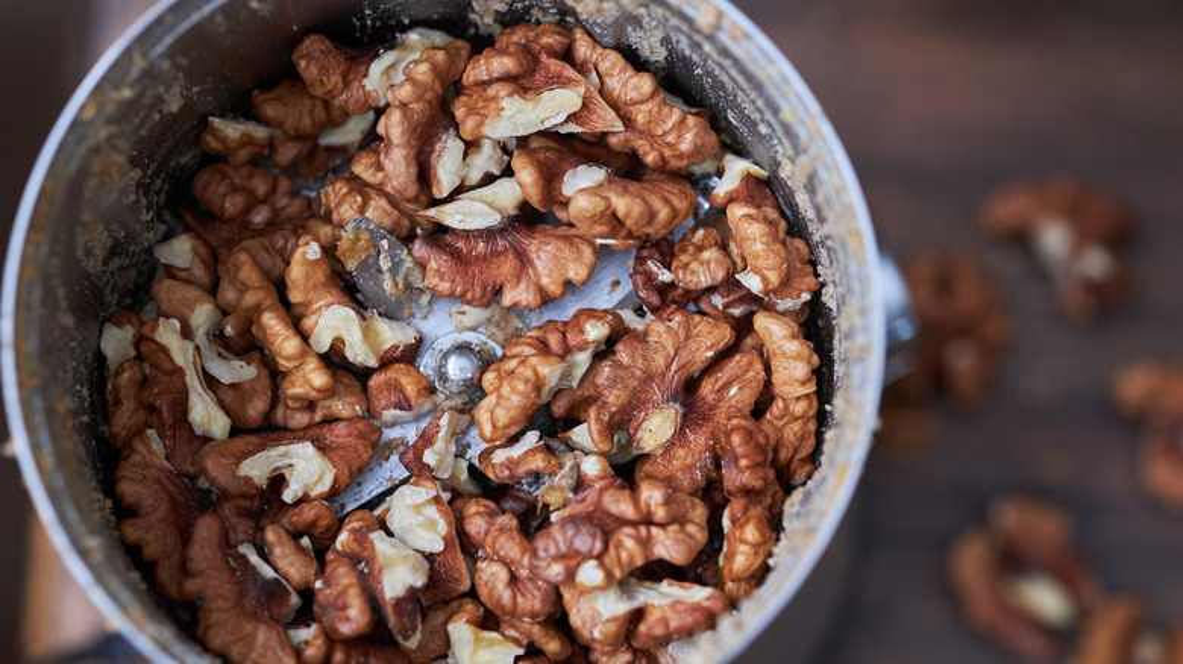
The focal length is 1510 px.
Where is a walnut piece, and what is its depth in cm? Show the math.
Location: (505, 264)
Edge pixels: (417, 261), (595, 263)
Apparent size = √((595 − 417)² + (263 − 261)²) = 178 px
Actual size ≈ 2.1 cm
Depth = focal length × actual size / apparent size = 1510 × 2.1 / 178 = 17.8 cm
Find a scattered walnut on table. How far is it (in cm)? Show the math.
Location: (1068, 238)
Edge pixels: (1007, 184), (1129, 293)
Apparent size = √((1129 − 1007)² + (293 − 184)²) = 164 px
Actual size ≈ 2.5 cm
Depth = focal length × actual size / apparent size = 1510 × 2.5 / 164 = 23.0 cm
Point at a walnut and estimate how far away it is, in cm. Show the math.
Location: (669, 397)
Edge pixels: (592, 441), (753, 352)
Apparent size = √((753 − 592)² + (441 − 352)²) = 184 px
Actual size ≈ 2.1 cm
Depth = focal length × actual size / apparent size = 1510 × 2.1 / 184 = 17.2 cm
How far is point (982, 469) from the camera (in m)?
0.23
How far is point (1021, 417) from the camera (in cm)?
23.6
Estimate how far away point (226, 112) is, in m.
0.18
